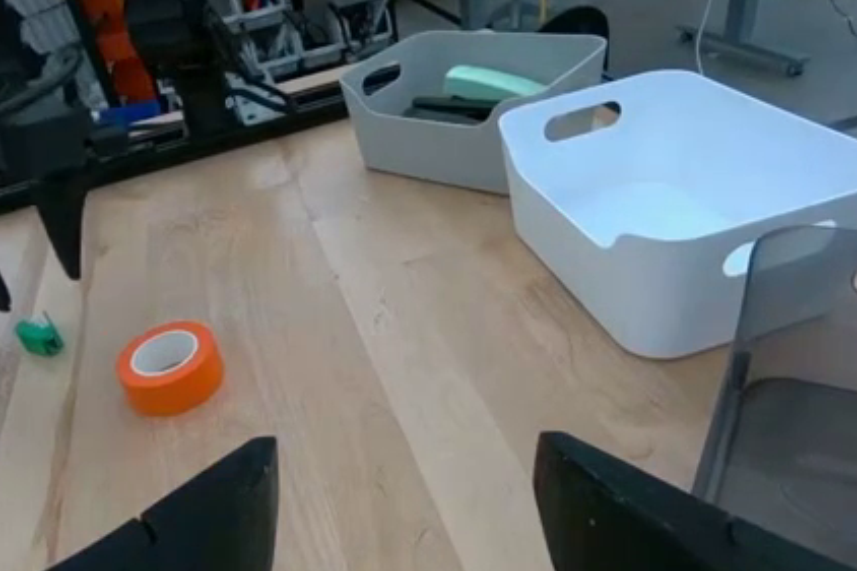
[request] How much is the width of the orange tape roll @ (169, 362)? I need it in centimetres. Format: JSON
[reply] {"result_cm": 5.8}
